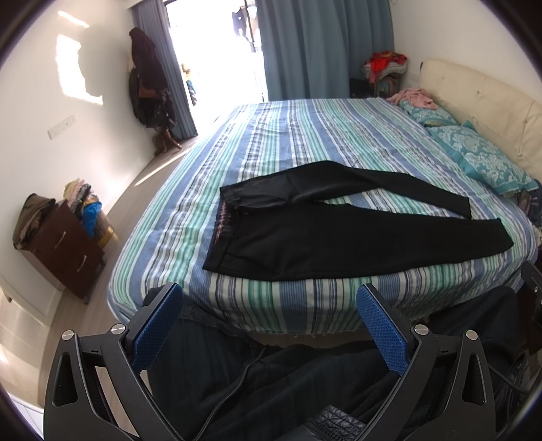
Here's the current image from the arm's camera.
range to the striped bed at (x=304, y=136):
96.7 centimeters
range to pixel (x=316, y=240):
45.8 centimeters
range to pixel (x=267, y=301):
39.8 centimeters
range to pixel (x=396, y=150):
81.0 centimeters
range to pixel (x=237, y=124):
125.1 centimeters
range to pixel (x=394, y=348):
6.1 centimeters
